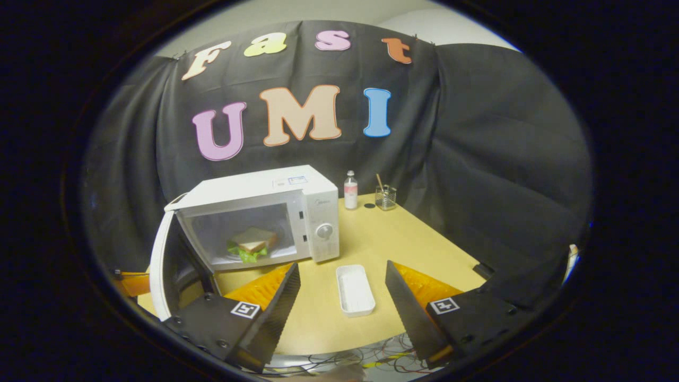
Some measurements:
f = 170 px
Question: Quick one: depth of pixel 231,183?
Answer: 42.8cm

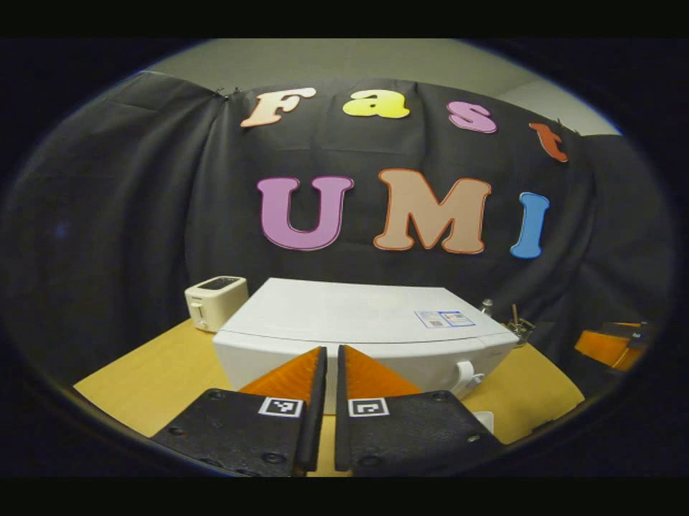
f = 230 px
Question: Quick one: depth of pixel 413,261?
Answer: 67.6cm

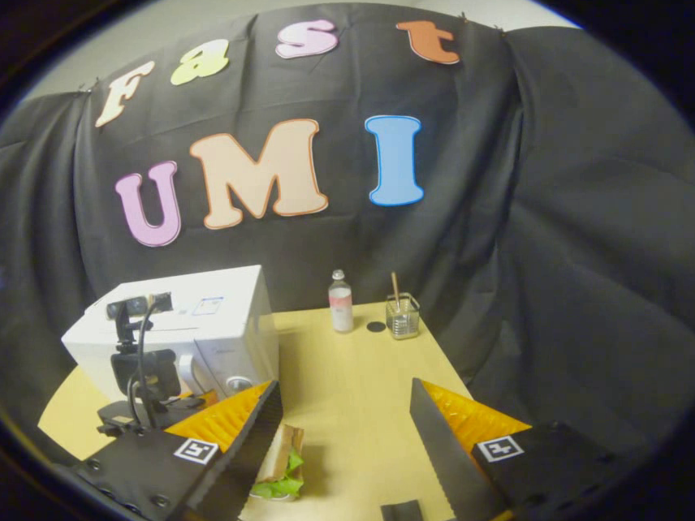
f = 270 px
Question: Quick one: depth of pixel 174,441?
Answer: 5.5cm

